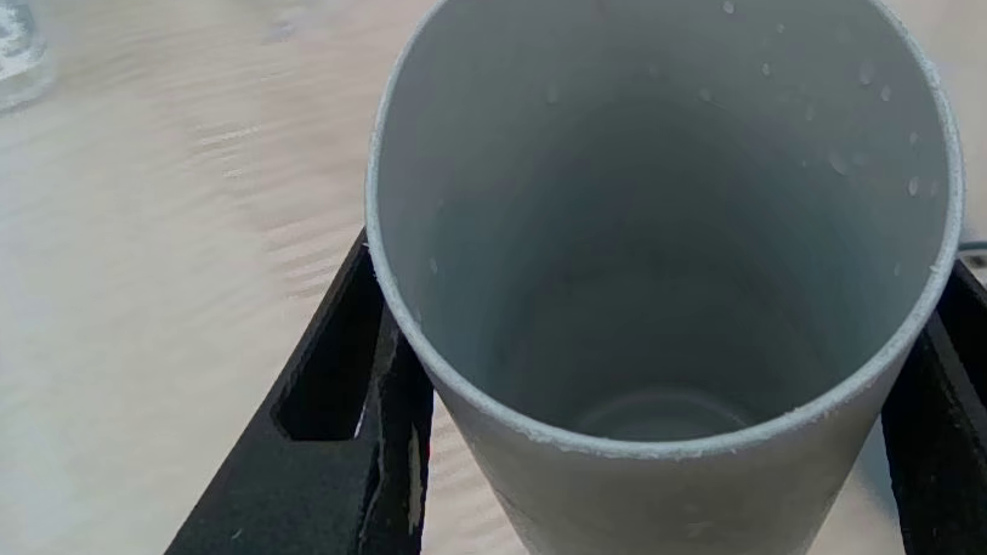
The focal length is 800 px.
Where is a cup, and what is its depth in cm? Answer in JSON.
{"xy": [665, 164], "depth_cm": 13.3}
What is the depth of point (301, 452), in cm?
8.0
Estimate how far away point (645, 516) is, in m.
0.081
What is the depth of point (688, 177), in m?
0.134
